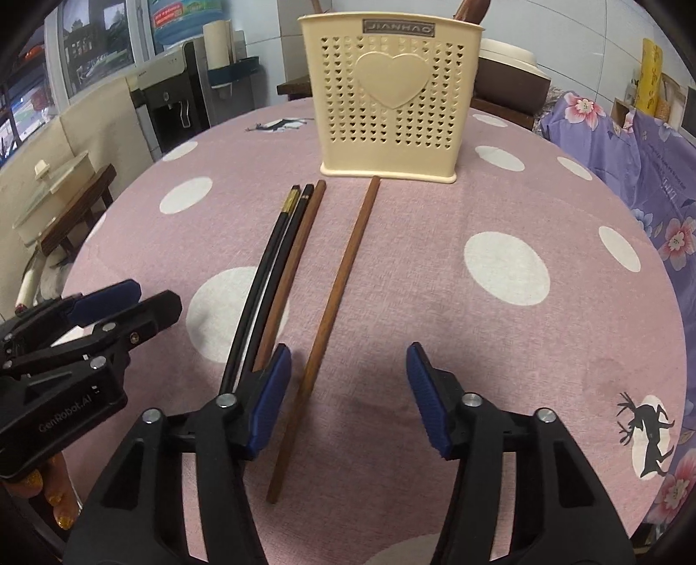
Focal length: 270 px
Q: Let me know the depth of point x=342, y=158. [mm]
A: 231 millimetres, roughly.
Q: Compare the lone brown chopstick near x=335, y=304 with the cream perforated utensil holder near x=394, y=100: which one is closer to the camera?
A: The lone brown chopstick is the nearer one.
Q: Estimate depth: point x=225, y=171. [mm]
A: I'd say 274 millimetres.
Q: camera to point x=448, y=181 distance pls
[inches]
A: The camera is 9.1 inches from point x=448, y=181.
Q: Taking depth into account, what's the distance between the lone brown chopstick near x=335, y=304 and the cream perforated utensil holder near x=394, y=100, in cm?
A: Just about 16.6 centimetres.
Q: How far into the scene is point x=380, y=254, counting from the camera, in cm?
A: Maybe 17.6 centimetres.
